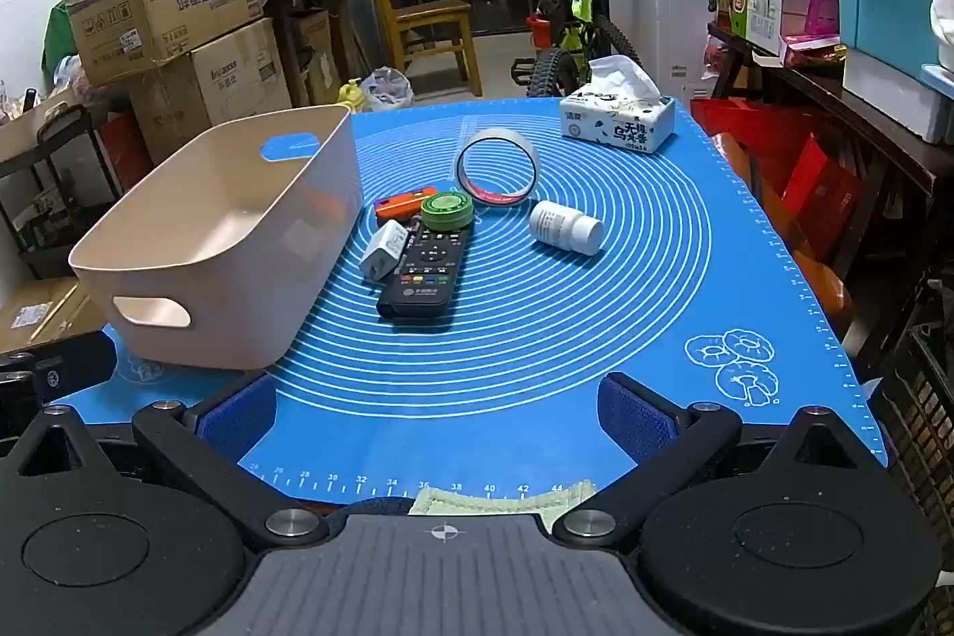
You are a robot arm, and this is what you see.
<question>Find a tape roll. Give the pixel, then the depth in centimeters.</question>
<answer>(498, 172), 59.7 centimetres</answer>
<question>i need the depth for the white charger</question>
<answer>approximately 43.3 centimetres</answer>
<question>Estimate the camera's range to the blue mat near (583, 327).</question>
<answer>approximately 37.0 centimetres</answer>
